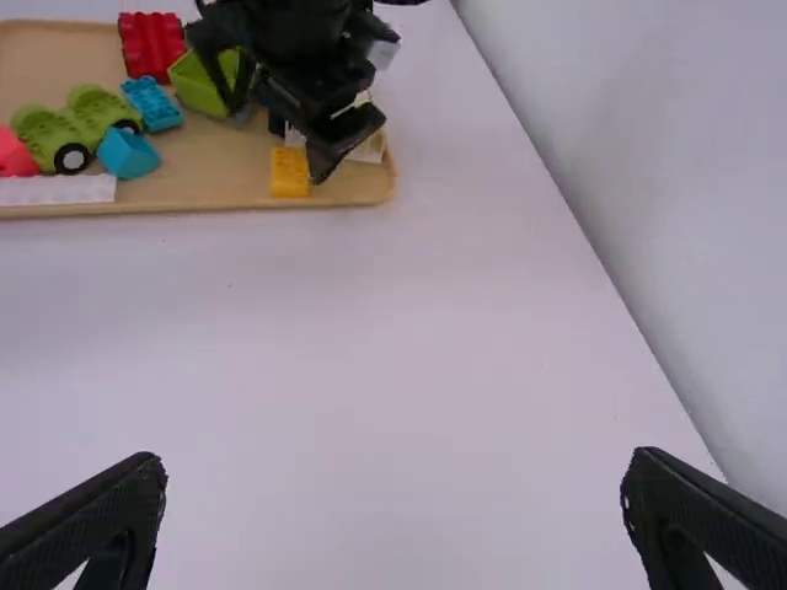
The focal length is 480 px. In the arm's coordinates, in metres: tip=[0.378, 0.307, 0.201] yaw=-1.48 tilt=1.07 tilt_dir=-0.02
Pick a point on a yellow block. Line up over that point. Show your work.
Yellow block: at (288, 160)
Spot straight below the gripper: (322, 582)
Error right in the image ~ -0.060 m
Error up in the image ~ 0.331 m
Image right, in the arm's axes = (cos(yaw), sin(yaw)) = (cos(-1.48), sin(-1.48)) = (0.091, -0.996)
Image up, in the arm's axes = (-sin(yaw), cos(yaw)) = (0.996, 0.091)
Move = error right * image right + error up * image up = -0.060 * (0.091, -0.996) + 0.331 * (0.996, 0.091) = (0.324, 0.090) m
New position = tip + move = (0.378, 0.307) + (0.324, 0.090) = (0.702, 0.397) m
Length of the move = sqrt(0.324**2 + 0.090**2) = 0.336 m
Lined up before the move (within 0.02 m)? 0.336 >= 0.02, so no
